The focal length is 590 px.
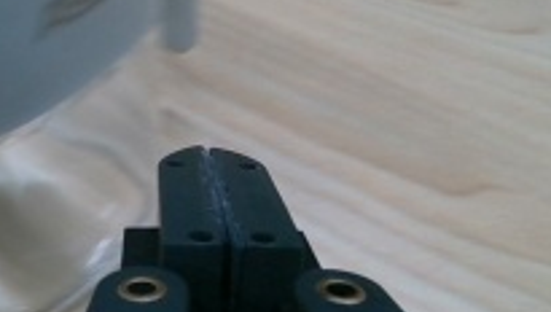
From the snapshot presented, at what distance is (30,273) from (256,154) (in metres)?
0.08

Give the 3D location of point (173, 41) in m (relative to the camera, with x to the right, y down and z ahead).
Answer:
(-0.041, -0.045, 0.230)

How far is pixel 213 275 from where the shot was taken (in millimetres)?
79

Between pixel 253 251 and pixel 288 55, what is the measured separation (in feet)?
0.54

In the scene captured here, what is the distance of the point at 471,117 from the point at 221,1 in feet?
0.37

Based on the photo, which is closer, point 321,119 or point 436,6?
point 321,119

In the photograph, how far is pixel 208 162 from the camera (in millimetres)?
114

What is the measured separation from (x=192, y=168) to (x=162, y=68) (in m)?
0.12

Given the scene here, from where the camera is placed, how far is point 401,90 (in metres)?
0.23

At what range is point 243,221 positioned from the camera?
0.09 m

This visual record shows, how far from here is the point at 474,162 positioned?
0.675ft

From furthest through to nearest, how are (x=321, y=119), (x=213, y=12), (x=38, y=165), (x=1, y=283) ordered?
(x=213, y=12) > (x=321, y=119) > (x=38, y=165) > (x=1, y=283)

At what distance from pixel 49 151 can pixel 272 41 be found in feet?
0.34

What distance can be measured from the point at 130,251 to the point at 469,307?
11.0cm

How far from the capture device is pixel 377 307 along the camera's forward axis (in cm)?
7.3

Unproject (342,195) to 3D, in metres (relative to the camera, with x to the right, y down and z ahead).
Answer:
(0.020, 0.012, 0.189)

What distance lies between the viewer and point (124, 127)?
0.20 m

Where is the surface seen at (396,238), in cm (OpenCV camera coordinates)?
(3.4, 2.4, 18.0)

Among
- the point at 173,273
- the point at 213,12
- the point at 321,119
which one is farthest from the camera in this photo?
the point at 213,12

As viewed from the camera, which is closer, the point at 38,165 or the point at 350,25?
the point at 38,165

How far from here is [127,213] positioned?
0.17 m

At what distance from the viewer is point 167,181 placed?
9.8 cm

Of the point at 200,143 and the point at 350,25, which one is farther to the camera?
the point at 350,25
